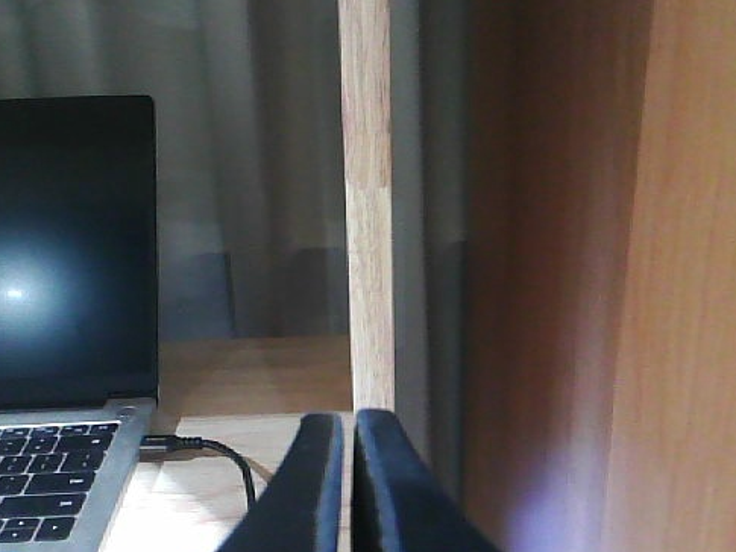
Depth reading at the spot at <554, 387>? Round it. 52 cm.
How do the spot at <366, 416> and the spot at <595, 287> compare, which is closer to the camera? The spot at <366, 416>.
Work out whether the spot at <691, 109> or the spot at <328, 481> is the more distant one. The spot at <691, 109>.
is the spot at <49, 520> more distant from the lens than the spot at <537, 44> No.
